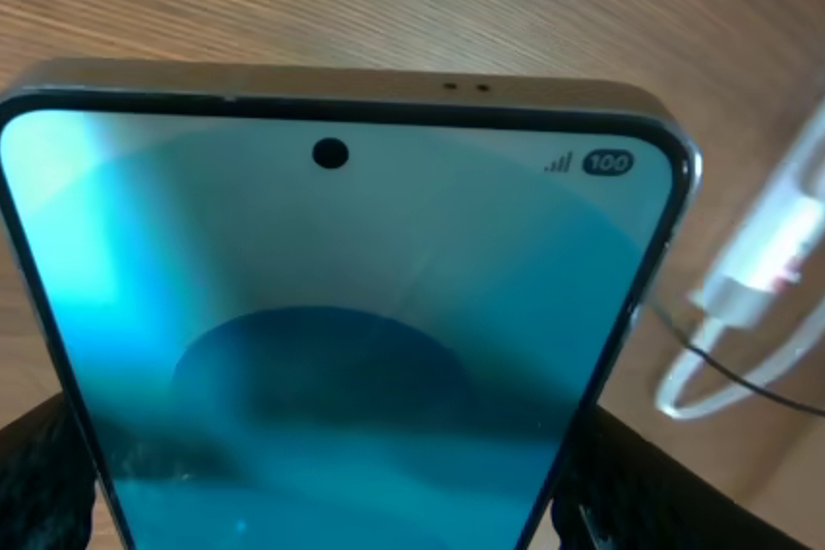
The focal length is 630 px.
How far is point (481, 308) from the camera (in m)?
0.07
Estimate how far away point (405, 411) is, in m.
0.08
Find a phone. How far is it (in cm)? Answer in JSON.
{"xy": [337, 250], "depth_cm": 7.0}
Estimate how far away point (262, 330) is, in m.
0.08
